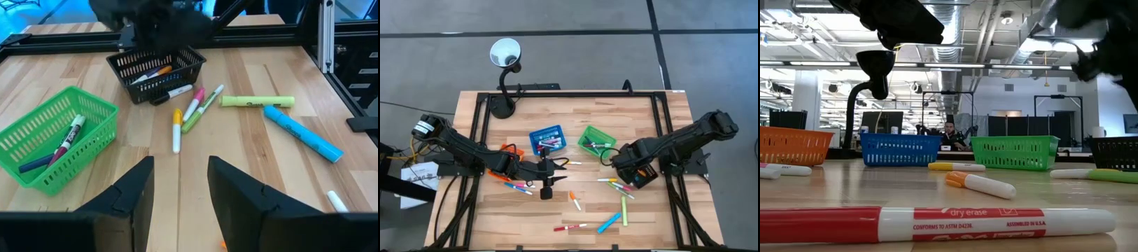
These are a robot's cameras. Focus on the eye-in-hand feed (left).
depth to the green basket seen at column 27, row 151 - 33.8cm
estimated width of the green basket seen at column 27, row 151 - 15.3cm
